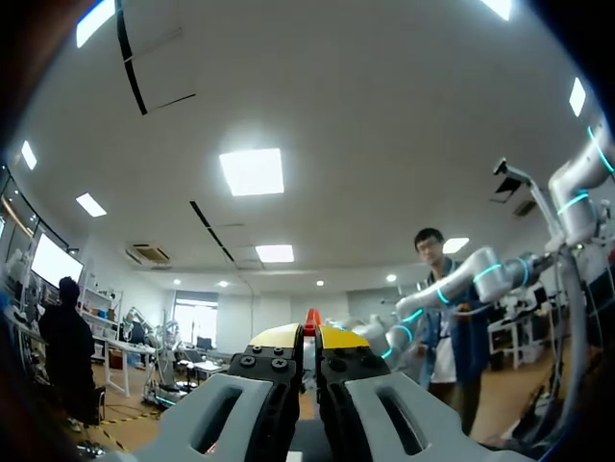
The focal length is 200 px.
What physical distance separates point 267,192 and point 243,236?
106.8cm

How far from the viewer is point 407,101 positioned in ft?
4.061

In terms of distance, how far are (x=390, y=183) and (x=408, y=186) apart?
261 mm

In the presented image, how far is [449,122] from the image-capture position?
1340mm

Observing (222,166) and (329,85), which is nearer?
(329,85)

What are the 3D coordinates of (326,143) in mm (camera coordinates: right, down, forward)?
(125, -837, 1674)

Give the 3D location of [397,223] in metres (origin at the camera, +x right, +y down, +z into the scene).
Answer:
(1.290, -0.216, 2.897)

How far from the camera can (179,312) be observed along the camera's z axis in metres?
4.979

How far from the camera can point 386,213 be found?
8.677 ft

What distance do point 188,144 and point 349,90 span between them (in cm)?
146.1

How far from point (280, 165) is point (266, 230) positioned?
1.233m

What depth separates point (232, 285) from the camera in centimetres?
467.0

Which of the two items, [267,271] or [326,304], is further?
[326,304]

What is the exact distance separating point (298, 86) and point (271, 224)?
187.2 cm

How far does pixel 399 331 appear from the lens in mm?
628

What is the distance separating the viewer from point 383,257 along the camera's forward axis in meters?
3.964

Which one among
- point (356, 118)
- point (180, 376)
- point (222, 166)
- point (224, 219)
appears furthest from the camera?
point (180, 376)

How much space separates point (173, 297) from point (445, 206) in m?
7.208

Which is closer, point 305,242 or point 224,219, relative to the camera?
point 224,219

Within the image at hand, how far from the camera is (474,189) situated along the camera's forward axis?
2.142m

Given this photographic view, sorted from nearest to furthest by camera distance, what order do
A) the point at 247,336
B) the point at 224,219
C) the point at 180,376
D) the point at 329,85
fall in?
the point at 329,85, the point at 224,219, the point at 180,376, the point at 247,336

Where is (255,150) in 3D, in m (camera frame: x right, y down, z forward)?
(-0.510, -0.782, 1.655)

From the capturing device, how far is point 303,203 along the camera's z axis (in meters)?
2.394
